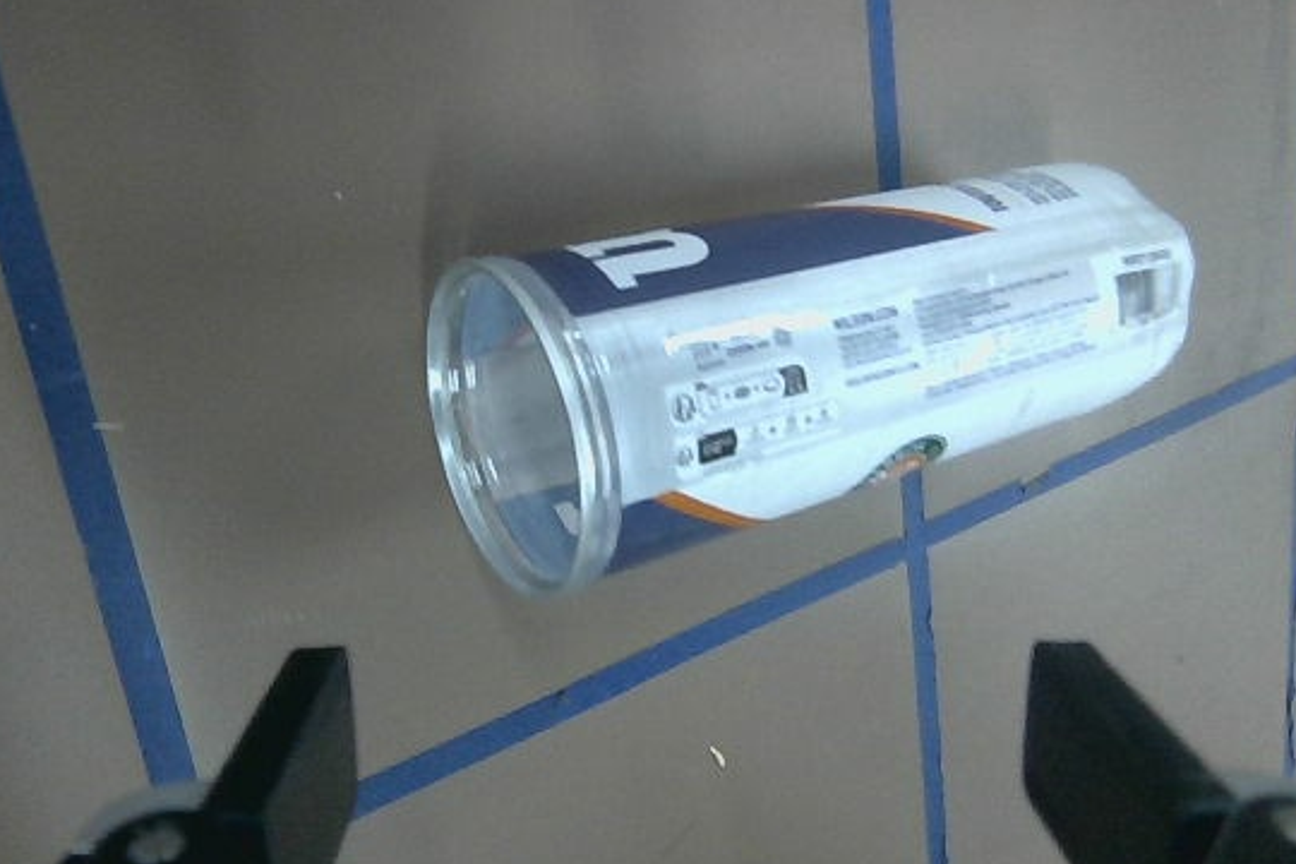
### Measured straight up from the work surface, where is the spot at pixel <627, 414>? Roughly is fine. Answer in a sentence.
The spot at pixel <627, 414> is 7 centimeters above the work surface.

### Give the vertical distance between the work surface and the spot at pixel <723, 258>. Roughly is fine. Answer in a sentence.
The spot at pixel <723, 258> is 6 centimeters above the work surface.

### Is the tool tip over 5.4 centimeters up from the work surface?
Yes

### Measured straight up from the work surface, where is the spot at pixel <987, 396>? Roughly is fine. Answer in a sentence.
Relative to the work surface, the height of the spot at pixel <987, 396> is 7 centimeters.

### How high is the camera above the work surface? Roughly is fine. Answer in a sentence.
The lens's height over the work surface is 26 centimeters.

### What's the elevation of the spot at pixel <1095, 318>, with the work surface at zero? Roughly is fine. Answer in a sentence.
Measured up from the work surface, the spot at pixel <1095, 318> is at 7 centimeters.

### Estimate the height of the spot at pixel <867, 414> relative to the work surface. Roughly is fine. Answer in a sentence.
Measured up from the work surface, the spot at pixel <867, 414> is at 7 centimeters.

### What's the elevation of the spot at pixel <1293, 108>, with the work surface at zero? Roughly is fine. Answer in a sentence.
Measured up from the work surface, the spot at pixel <1293, 108> is at 0 centimeters.

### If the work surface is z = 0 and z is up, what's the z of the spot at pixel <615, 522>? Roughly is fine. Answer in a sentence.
Relative to the work surface, the height of the spot at pixel <615, 522> is 7 centimeters.

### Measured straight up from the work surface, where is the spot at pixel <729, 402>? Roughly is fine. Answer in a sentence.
Relative to the work surface, the height of the spot at pixel <729, 402> is 7 centimeters.

